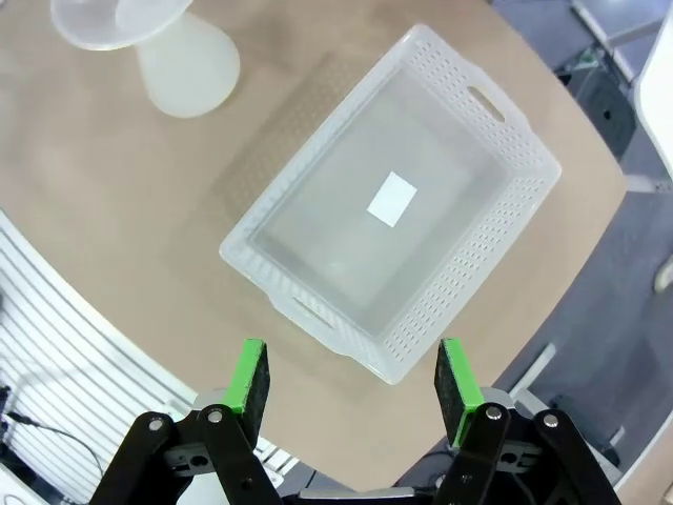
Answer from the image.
Longest visible extent of the white label? Tell me briefly.
Around 53 millimetres long.
How wide must the gripper open to fit around the white label? Tell me briefly.
I'd say 37 millimetres.
